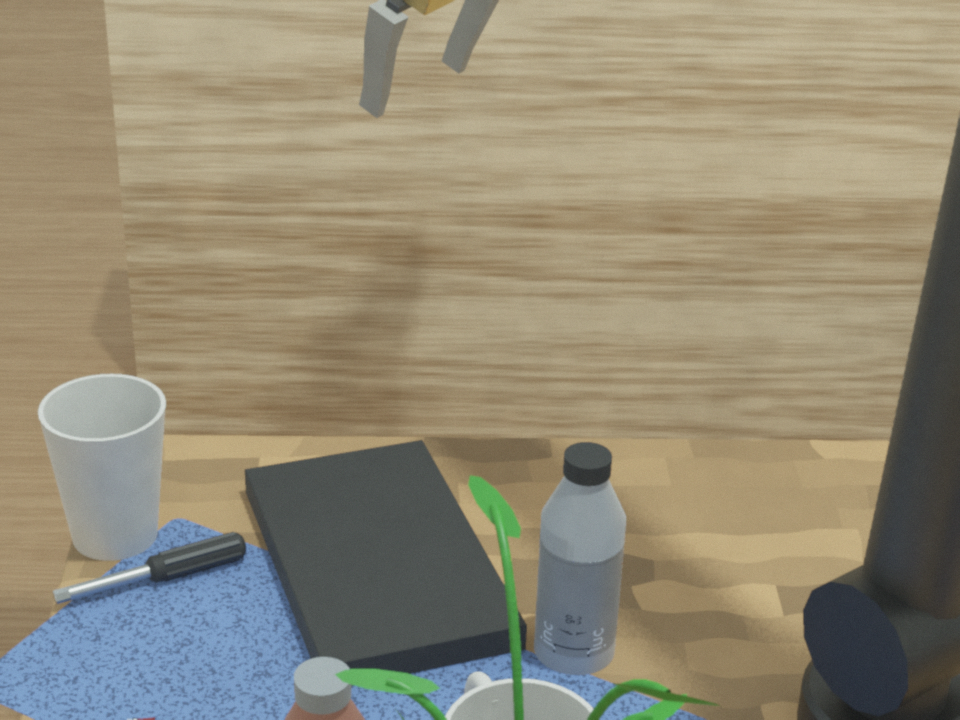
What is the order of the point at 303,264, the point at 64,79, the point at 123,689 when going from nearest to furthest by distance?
the point at 123,689 → the point at 303,264 → the point at 64,79

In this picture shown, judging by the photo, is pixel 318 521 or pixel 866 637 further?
pixel 318 521

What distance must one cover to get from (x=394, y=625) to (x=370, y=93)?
398mm

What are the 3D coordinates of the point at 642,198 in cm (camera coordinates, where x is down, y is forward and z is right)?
(-14.1, 150.7, 14.2)

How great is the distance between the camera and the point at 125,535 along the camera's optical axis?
1.21m

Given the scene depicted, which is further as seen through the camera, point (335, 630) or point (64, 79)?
point (64, 79)

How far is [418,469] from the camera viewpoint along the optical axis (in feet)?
4.21

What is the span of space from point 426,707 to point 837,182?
971mm

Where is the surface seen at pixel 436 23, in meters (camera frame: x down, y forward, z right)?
(-0.276, 1.420, -0.036)

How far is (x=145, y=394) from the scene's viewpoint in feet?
4.00

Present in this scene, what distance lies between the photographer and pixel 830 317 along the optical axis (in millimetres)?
1573

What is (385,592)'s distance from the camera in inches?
45.64

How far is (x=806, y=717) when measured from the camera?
41.99 inches

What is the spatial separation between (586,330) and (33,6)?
2934 millimetres

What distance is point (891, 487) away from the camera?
3.197 feet

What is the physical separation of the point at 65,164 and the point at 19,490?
3.633ft

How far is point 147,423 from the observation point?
1.23 metres

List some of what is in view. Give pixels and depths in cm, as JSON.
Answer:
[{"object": "screwdriver", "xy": [165, 566], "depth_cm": 118.8}, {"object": "bottle", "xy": [580, 565], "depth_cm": 108.1}]
